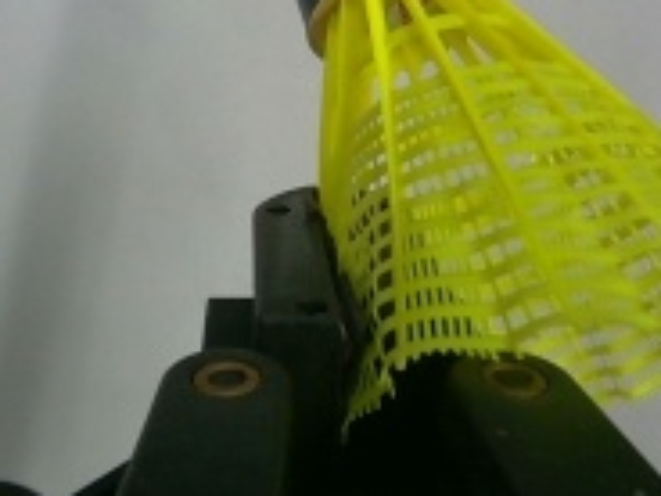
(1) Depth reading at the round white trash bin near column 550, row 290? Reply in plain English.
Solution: I don't see any round white trash bin in this image.
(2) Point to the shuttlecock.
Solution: column 493, row 192
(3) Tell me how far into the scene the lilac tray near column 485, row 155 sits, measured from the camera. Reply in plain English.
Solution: I can't see the lilac tray here.
